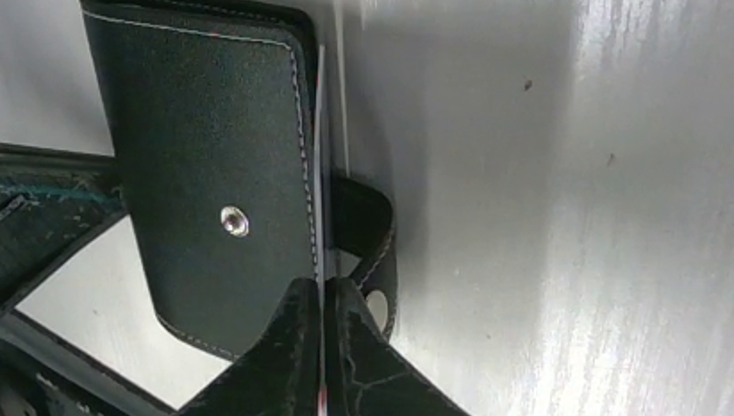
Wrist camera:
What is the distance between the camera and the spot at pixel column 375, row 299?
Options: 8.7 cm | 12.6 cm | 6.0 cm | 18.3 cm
18.3 cm

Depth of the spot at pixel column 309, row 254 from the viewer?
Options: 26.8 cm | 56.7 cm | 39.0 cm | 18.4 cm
18.4 cm

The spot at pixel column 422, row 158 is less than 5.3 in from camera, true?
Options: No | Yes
No

